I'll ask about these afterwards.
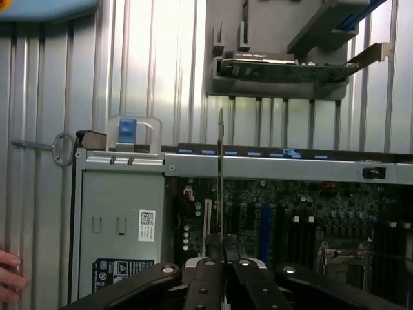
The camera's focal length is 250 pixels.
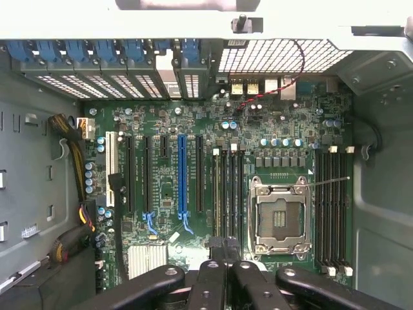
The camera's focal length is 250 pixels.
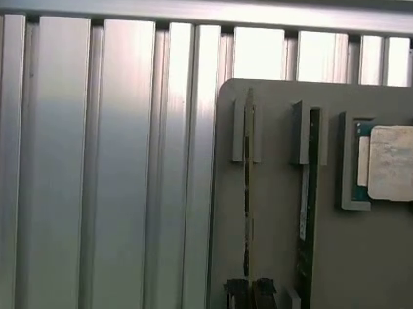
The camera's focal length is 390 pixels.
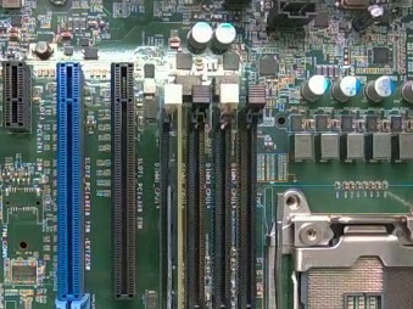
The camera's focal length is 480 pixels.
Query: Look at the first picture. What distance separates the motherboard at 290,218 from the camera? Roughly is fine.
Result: 14 inches
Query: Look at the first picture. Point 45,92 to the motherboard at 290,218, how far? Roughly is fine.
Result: 16 inches
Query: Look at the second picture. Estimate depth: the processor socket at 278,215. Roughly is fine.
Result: 12 inches
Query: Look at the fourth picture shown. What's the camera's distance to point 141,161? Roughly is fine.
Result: 7 inches
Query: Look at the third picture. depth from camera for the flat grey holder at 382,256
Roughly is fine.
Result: 9 inches
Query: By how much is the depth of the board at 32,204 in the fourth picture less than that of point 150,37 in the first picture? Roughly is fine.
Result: 7 inches
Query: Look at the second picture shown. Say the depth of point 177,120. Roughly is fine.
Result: 12 inches
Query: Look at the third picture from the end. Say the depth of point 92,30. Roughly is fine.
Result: 6 inches
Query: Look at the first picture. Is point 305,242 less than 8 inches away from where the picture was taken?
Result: no
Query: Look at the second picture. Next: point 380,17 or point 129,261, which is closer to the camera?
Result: point 380,17
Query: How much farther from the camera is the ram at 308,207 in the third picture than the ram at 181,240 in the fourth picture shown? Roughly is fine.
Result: 1 inch
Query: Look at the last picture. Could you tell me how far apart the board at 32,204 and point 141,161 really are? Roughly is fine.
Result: 2 inches
